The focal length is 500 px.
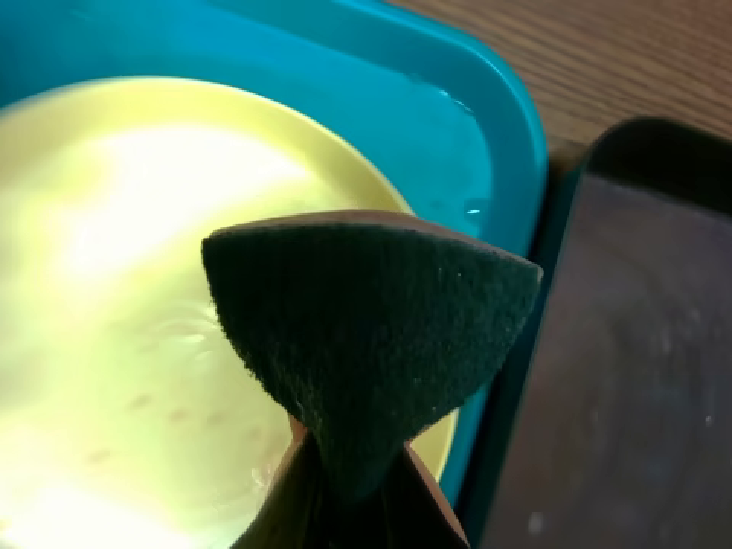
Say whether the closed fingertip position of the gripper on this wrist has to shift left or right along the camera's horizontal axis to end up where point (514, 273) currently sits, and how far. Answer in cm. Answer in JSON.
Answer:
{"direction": "right", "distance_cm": 2.7}

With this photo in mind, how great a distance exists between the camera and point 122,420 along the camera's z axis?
0.165 meters

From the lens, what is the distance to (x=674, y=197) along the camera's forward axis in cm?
19.7

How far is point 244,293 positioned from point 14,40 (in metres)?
0.156

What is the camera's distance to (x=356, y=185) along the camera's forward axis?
176 millimetres

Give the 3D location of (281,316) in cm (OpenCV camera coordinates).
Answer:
(-1.3, 0.6, 7.5)

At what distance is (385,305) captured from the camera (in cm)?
7.5

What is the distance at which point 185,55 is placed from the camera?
17.0cm

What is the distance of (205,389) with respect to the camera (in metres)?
0.169

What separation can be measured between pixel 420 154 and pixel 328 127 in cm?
3.5

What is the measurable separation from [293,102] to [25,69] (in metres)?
0.091

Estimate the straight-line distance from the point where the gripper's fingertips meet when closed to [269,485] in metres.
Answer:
0.092

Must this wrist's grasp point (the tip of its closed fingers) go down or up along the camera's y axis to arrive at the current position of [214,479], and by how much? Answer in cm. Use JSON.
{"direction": "down", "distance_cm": 3.7}

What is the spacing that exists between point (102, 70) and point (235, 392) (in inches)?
4.74

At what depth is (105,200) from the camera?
0.163 metres

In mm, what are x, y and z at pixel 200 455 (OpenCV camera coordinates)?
(-57, 63, 169)

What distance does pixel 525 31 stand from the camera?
0.626 feet

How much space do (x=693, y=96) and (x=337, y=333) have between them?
204 mm

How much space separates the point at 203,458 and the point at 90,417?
0.132ft

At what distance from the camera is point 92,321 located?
163 millimetres

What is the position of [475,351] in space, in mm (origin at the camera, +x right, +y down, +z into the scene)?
(17, 12, 80)

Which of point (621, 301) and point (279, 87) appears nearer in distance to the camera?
point (279, 87)

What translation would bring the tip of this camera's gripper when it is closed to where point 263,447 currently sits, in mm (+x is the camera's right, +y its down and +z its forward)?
(-33, 26, 77)

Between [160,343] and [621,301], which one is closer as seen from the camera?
[160,343]

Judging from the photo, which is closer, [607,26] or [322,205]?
[322,205]
